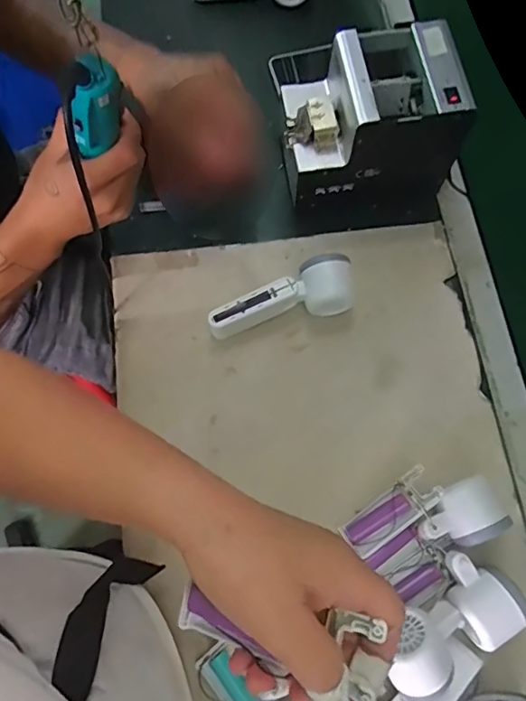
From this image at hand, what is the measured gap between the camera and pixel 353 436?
1.885 feet

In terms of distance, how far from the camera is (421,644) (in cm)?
45.0

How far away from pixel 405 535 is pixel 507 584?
0.10 metres

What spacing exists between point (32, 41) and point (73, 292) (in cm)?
31.6

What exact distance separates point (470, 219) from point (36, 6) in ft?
1.86

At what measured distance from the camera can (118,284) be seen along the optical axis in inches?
24.39

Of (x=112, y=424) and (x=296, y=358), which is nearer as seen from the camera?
(x=112, y=424)

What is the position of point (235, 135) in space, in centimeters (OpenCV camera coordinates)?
(-2.8, -21.6, 54.1)

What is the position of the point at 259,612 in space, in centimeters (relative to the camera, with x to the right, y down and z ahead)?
(-0.1, 11.1, 22.6)

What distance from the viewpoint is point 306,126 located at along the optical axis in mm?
592

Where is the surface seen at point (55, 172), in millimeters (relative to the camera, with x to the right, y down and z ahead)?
(-174, -150, 451)

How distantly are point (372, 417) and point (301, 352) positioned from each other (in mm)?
105

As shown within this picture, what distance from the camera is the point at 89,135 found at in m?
0.42

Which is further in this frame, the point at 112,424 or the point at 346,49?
the point at 346,49

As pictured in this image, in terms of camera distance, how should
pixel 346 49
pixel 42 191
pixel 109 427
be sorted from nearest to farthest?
pixel 109 427
pixel 42 191
pixel 346 49

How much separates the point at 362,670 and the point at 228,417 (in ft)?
1.12

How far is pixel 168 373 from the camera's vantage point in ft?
1.91

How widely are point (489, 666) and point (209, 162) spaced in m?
0.56

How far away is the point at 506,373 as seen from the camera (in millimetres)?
588

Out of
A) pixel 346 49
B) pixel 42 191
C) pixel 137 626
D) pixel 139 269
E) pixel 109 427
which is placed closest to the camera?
pixel 109 427

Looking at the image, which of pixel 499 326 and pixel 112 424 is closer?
pixel 112 424

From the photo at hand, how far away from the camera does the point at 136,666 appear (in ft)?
1.17

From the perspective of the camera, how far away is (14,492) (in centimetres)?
27.5
